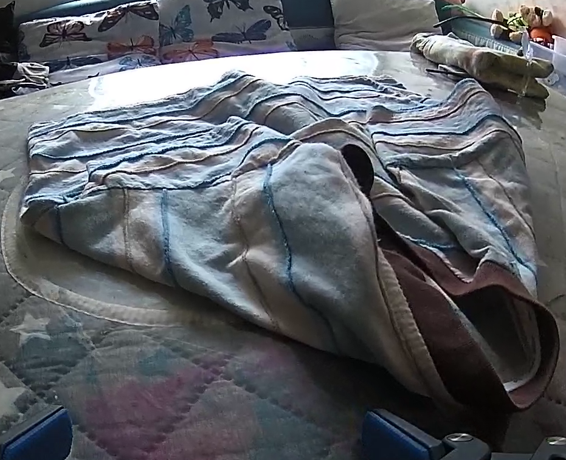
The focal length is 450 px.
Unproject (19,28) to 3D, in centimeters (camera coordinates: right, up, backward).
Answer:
(-107.0, 92.2, -156.1)

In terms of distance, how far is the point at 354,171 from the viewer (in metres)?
0.24

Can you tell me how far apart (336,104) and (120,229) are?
0.27 metres

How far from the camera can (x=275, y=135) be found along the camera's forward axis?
0.31 meters

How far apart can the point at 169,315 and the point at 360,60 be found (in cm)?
55.1

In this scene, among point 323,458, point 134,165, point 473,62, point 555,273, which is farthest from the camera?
point 473,62

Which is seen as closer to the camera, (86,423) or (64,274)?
(86,423)

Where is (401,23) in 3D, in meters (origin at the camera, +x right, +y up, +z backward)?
(0.607, 1.033, -2.025)

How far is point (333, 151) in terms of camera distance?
23.7cm

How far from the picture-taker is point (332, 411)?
16.1 centimetres

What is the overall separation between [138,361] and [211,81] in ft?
1.35

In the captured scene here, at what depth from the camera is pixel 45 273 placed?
0.731 feet

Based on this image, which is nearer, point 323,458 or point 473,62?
point 323,458

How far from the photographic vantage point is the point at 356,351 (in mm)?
175

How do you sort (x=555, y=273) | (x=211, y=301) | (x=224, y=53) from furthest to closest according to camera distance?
(x=224, y=53)
(x=555, y=273)
(x=211, y=301)

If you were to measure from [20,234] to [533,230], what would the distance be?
32.4cm

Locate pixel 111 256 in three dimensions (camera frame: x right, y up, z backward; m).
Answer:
(-0.090, -0.013, -0.226)

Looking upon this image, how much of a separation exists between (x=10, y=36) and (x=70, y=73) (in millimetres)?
372

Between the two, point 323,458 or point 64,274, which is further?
point 64,274

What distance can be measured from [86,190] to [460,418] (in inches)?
9.50

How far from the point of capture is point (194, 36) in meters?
1.79

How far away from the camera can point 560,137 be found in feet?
1.46

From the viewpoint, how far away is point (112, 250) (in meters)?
0.23
